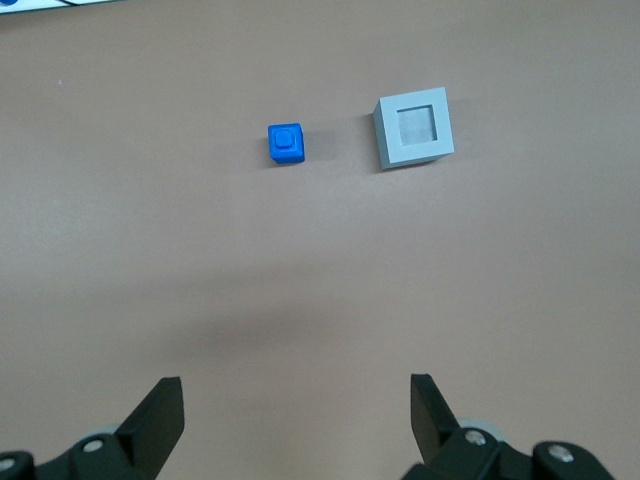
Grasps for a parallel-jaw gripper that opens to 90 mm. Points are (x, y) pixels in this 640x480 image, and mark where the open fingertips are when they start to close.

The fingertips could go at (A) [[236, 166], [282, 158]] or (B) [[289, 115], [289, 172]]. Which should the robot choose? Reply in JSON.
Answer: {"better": "B", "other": "finger_hits_object"}

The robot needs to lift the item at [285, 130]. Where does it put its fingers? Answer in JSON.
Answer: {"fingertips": [[263, 146], [310, 142]]}

